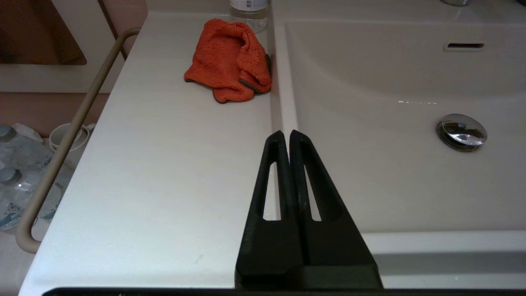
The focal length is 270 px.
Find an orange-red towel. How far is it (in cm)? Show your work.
Position in the image: (229, 68)
Edge pixels: (219, 102), (249, 27)
Apparent span = √((249 - 219)² + (102 - 27)²) = 81 px
True span ≈ 10.5 cm
Distance = focal length × true span / apparent span = 270 × 10.5 / 81 = 35.0 cm
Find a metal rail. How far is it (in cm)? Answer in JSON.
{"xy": [28, 243], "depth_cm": 27.4}
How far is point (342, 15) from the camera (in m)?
0.41
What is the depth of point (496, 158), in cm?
39.3
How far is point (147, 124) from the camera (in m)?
0.33
